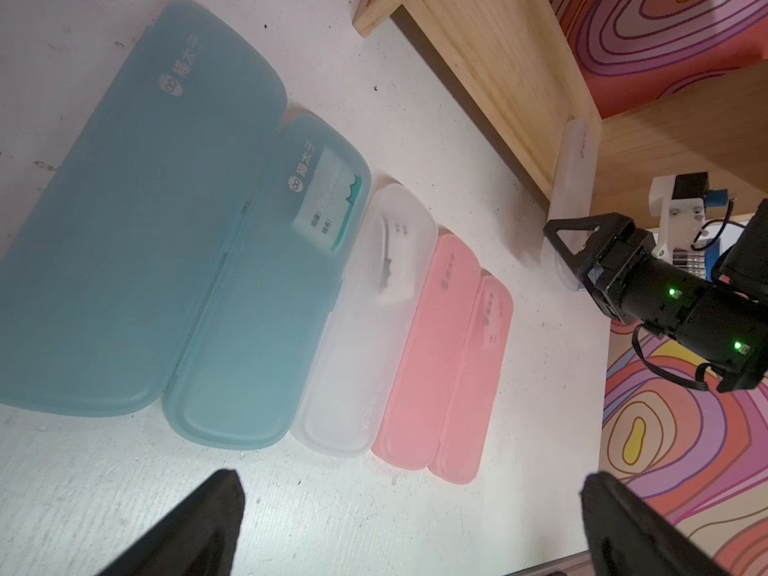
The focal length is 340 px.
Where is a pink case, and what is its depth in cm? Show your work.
Position in the image: (410, 429)
Edges: (398, 466), (468, 247)
Apparent size = sqrt((468 - 398)^2 + (466 - 247)^2) = 230 px
Actual size ≈ 21.7 cm
Depth = focal length * actual size / apparent size = 340 * 21.7 / 230 = 32.1 cm
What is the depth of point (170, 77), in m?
0.185
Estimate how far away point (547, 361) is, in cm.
53.3
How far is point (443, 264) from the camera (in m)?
0.346
